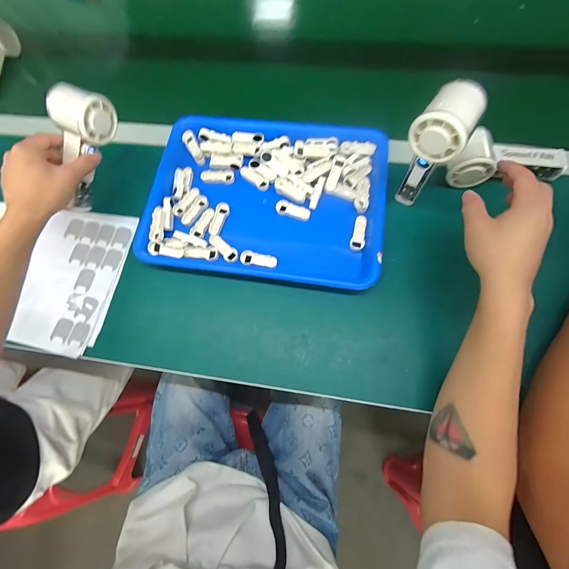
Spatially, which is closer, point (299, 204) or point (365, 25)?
point (299, 204)

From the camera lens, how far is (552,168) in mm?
399

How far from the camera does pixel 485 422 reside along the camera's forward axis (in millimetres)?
267

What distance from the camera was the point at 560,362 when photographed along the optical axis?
310 mm

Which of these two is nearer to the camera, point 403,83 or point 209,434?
point 209,434

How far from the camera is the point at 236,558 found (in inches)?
15.24

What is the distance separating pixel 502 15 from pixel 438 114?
18.58 inches

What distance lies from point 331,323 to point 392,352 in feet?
0.268

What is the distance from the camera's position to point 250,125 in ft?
1.517

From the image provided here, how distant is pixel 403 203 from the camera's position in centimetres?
42.4

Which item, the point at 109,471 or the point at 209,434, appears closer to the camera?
the point at 209,434

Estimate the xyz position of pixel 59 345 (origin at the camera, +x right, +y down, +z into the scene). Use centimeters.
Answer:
(-30.3, 8.2, 39.5)

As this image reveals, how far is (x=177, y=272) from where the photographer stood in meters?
0.409

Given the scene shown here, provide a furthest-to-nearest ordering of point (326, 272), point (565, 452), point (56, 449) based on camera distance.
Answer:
point (56, 449) → point (326, 272) → point (565, 452)

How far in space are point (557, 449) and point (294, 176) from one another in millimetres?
417

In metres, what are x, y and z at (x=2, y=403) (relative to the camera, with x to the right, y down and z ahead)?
(-0.487, 0.206, 0.507)

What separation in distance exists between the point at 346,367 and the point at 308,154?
30.7 cm

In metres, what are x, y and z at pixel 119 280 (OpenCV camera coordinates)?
(-0.237, -0.006, 0.420)

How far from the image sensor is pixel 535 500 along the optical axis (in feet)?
0.871

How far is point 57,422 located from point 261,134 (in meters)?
0.655

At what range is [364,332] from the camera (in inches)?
14.70

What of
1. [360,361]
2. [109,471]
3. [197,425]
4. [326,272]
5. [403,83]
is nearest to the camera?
[360,361]

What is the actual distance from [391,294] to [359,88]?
0.553 meters
